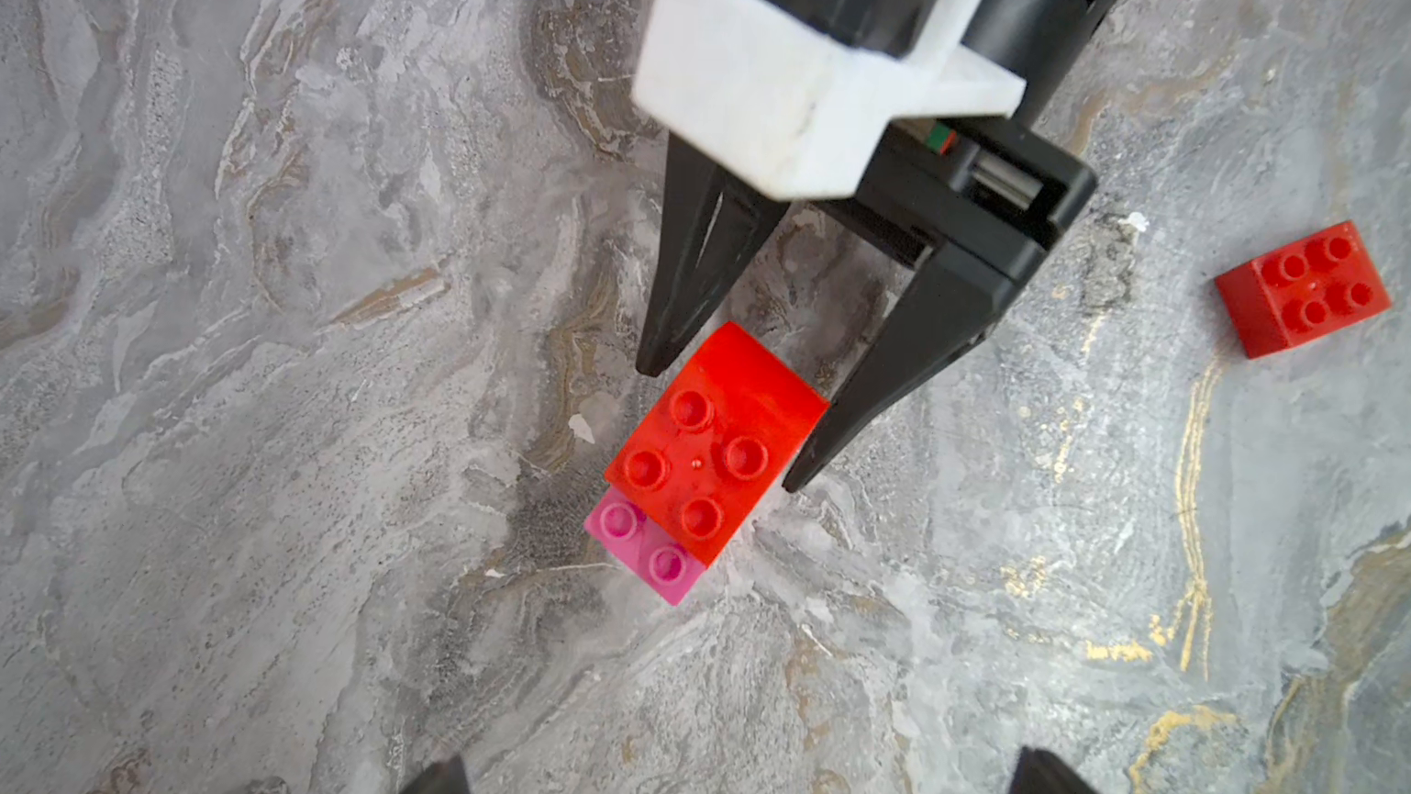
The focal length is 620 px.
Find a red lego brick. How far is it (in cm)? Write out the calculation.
Location: (1304, 291)
Edges: (1284, 247), (1321, 336)
Apparent size = √((1321 − 1284)² + (336 − 247)²) = 96 px
Actual size ≈ 3.1 cm
Distance = focal length × actual size ÷ apparent size = 620 × 3.1 ÷ 96 = 20.0 cm
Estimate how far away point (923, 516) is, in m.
0.230
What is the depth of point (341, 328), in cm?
25.4
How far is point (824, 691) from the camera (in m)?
0.227
